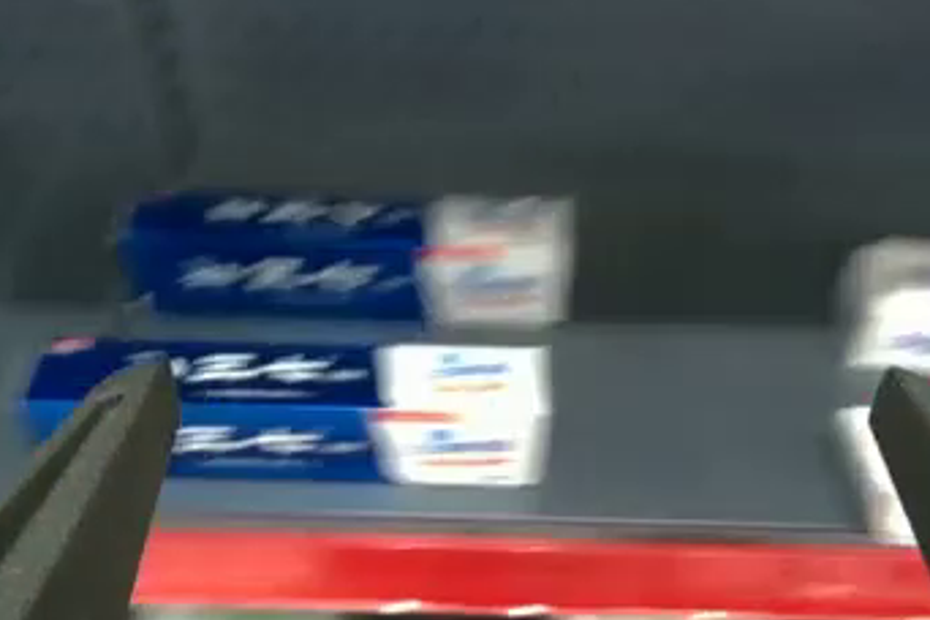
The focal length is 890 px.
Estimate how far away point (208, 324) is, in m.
0.487
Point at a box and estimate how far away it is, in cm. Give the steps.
Location: (401, 414)
Opposite edges: (283, 476), (287, 343)
Size in the image = √((287 − 283)² + (476 − 343)²) = 133 px
Actual size ≈ 6.2 cm
Distance = focal length × actual size ÷ size in the image = 890 × 6.2 ÷ 133 = 41.5 cm
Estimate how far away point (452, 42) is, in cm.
55.3
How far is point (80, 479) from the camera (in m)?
0.104
